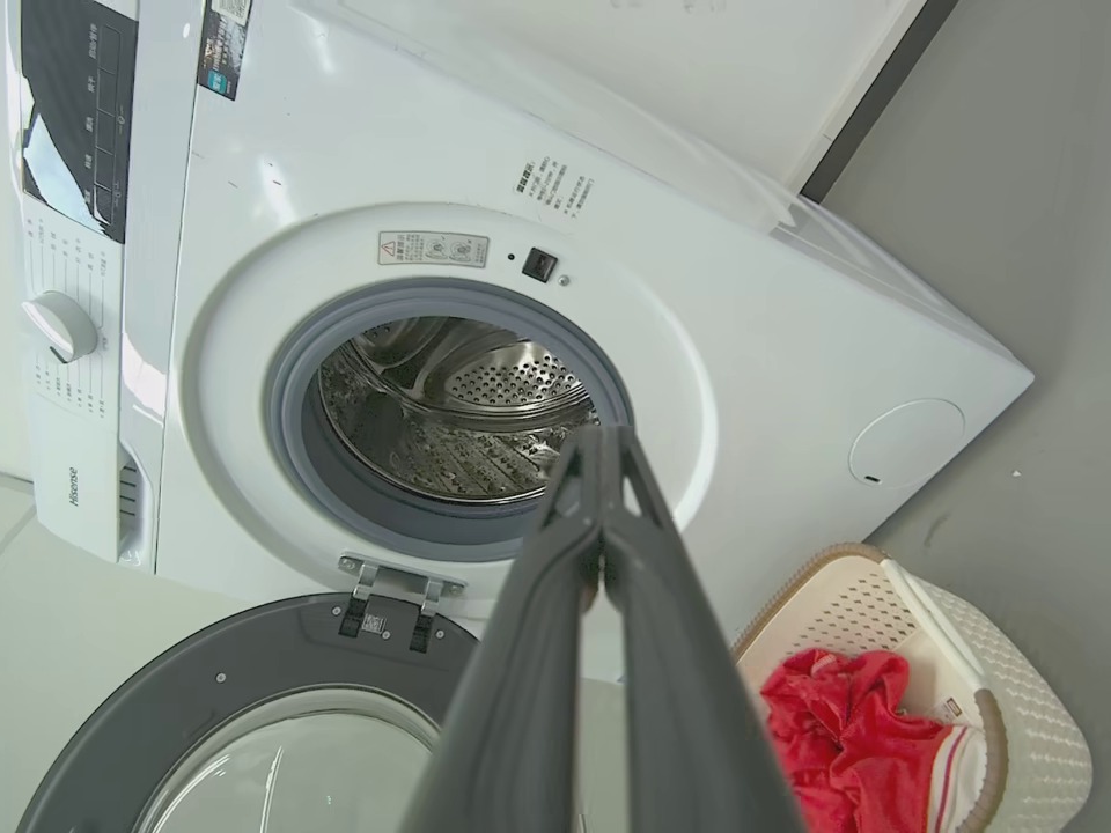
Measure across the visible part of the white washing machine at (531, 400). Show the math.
True span ≈ 91.6 cm
Edges: (29, 412), (1022, 390)
Span in the image = √((1022 - 29)² + (412 - 390)²) = 993 px
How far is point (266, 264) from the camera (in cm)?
43.3
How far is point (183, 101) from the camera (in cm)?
35.7
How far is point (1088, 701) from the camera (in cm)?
42.9
